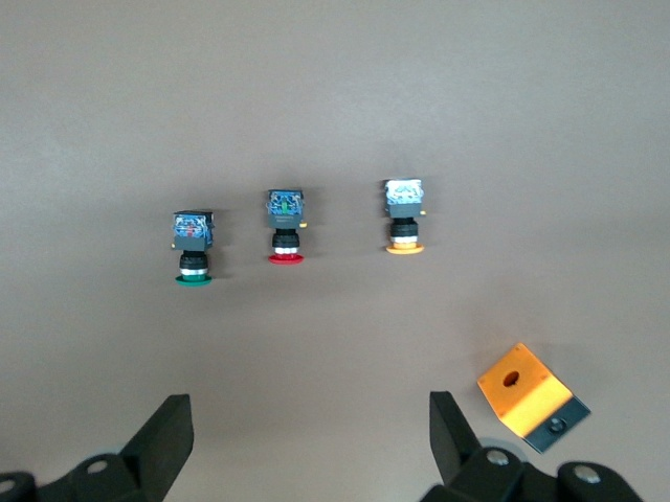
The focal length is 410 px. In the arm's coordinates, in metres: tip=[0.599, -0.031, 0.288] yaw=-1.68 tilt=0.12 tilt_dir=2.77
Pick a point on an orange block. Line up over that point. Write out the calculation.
Orange block: pixel (525, 395)
Spot straight below the gripper: (332, 246)
Offset right in the picture ≈ 0.197 m
Offset up in the picture ≈ -0.145 m
Picture right, in the arm's axes = (cos(yaw), sin(yaw)) = (cos(-1.68), sin(-1.68)) = (-0.109, -0.994)
Picture up, in the arm's axes = (-sin(yaw), cos(yaw)) = (0.994, -0.109)
Move = offset right * picture right + offset up * picture up = 0.197 * (-0.109, -0.994) + (-0.145) * (0.994, -0.109) = (-0.166, -0.180) m
Goal = tip + move = (0.599, -0.031) + (-0.166, -0.180) = (0.433, -0.211) m
Distance to move = sqrt((-0.166)^2 + (-0.180)^2) = 0.245 m
Already lined up (within 0.02 m)? 0.245 >= 0.02, so no
